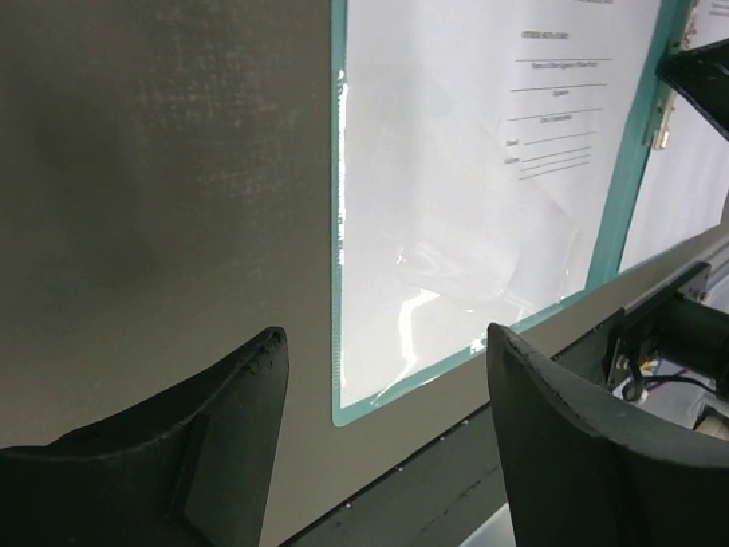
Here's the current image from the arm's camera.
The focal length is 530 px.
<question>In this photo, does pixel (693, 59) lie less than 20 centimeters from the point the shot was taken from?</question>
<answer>no</answer>
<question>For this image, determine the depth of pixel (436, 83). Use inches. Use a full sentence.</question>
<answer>From the lens, pixel (436, 83) is about 8 inches away.</answer>
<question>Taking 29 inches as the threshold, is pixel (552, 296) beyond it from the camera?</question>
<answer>no</answer>
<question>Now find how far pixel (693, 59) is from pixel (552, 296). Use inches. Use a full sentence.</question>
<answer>The distance separating pixel (552, 296) and pixel (693, 59) is roughly 6 inches.</answer>
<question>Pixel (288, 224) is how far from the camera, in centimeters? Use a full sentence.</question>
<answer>Pixel (288, 224) appears at a camera distance of 19 centimeters.</answer>
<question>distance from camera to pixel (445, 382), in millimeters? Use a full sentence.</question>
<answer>Pixel (445, 382) sits 296 millimeters from the camera.</answer>
